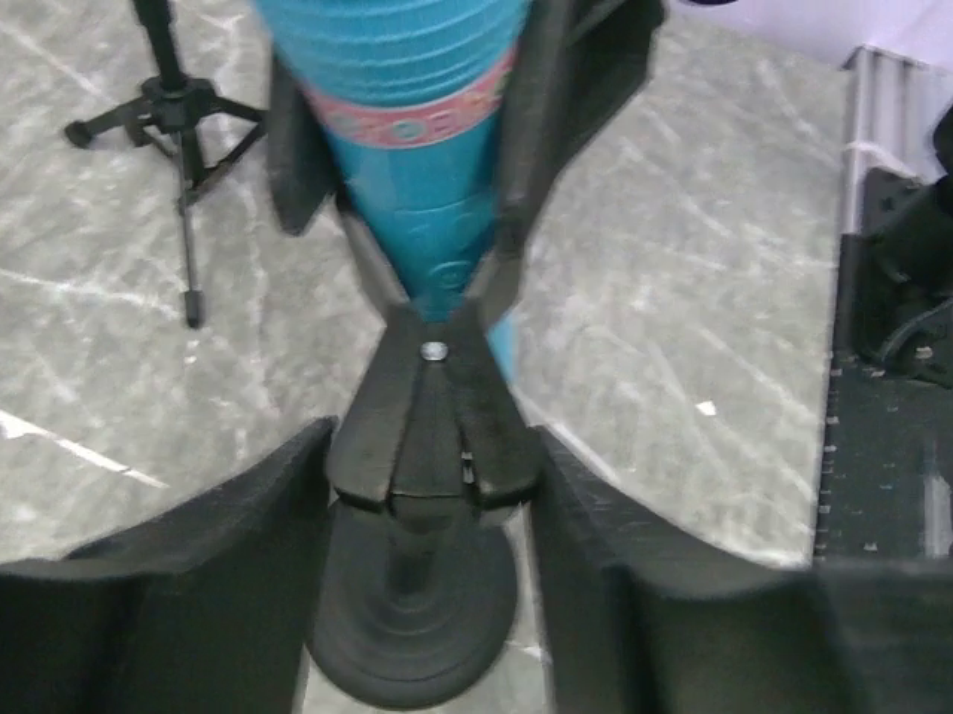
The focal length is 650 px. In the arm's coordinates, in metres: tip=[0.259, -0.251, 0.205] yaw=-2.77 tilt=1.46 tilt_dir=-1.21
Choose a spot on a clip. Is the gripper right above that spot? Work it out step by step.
Clip: pixel (431, 424)
Spot straight below the gripper: (430, 436)
Error right in the picture: about -0.002 m
Error up in the picture: about -0.012 m
Picture right, in the arm's axes = (cos(yaw), sin(yaw)) = (cos(-2.77), sin(-2.77)) = (-0.932, -0.363)
Picture up, in the arm's axes = (-sin(yaw), cos(yaw)) = (0.363, -0.932)
Move = error right * picture right + error up * picture up = -0.002 * (-0.932, -0.363) + (-0.012) * (0.363, -0.932) = (-0.002, 0.012) m
Target = tip + move = (0.259, -0.251) + (-0.002, 0.012) = (0.257, -0.239) m
Length of the move = sqrt((-0.002)^2 + 0.012^2) = 0.012 m
Lined up (within 0.02 m)? 0.012 < 0.02, so yes
